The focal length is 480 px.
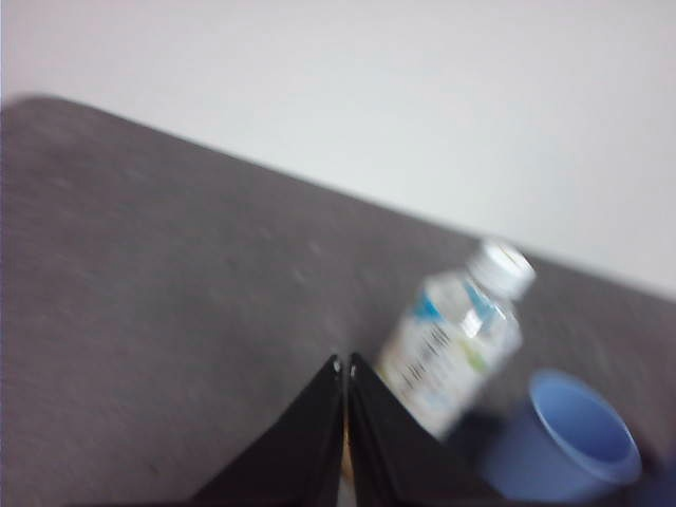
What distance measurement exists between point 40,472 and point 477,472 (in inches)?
12.47

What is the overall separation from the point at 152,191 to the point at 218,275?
158 mm

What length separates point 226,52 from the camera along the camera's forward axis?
63.8cm

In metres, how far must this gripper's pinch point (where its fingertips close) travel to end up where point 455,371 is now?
0.184

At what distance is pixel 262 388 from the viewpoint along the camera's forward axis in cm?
40.5

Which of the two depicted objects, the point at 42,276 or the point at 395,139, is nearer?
the point at 42,276

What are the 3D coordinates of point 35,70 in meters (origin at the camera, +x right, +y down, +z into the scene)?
(-0.417, -0.247, 0.645)

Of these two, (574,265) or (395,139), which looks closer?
(395,139)

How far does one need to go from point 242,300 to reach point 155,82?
1.200ft

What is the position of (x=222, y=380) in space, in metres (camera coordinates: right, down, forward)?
(-0.102, 0.105, 0.397)

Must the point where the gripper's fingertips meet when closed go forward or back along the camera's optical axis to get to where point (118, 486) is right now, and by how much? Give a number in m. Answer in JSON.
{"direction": "forward", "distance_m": 0.181}

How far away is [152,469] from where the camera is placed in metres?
0.320

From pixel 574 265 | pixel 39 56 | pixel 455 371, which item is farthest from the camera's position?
pixel 574 265

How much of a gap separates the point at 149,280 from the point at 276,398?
169 millimetres

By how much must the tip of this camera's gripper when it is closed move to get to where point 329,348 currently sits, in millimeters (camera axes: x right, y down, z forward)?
(-18, 63, 349)

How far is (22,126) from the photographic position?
1.931ft

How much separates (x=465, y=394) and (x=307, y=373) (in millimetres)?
173

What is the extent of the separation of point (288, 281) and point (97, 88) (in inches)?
15.69

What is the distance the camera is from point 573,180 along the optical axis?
75.3 centimetres

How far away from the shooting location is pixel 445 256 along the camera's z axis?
72.1 centimetres

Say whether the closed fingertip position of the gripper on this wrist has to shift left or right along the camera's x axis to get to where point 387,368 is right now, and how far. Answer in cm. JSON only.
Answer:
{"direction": "right", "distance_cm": 2.7}

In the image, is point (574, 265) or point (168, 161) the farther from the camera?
point (574, 265)

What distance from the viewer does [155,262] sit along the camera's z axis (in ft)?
1.575

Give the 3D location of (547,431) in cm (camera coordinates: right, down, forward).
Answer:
(13.5, 11.8, 32.2)

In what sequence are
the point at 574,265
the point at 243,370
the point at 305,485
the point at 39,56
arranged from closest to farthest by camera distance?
the point at 305,485 → the point at 243,370 → the point at 39,56 → the point at 574,265

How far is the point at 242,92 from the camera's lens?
666mm

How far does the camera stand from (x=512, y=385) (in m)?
0.533
